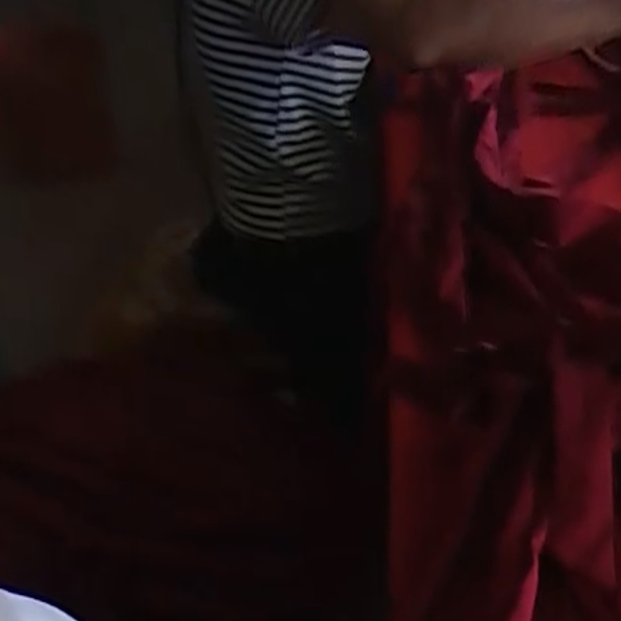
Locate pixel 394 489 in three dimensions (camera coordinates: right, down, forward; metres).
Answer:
(0.056, 0.121, 0.537)

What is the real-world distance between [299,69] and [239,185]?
20.7 cm

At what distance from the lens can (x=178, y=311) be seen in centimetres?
134.3

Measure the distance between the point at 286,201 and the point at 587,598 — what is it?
882 mm

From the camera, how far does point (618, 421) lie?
1.458 feet

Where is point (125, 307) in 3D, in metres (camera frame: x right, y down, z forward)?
(-0.292, 0.005, 1.429)

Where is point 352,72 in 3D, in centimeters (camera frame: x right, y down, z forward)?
(6.1, -29.1, 109.9)

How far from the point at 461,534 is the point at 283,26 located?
2.448 feet

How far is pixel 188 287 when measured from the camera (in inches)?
52.63

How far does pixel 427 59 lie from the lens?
93.2 cm

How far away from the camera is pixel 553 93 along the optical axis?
114.4cm

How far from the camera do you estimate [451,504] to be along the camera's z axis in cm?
46.9

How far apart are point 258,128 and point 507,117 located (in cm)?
35.0

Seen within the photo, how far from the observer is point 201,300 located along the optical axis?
1.31m

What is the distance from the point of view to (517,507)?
1.347ft

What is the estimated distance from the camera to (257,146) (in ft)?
3.87
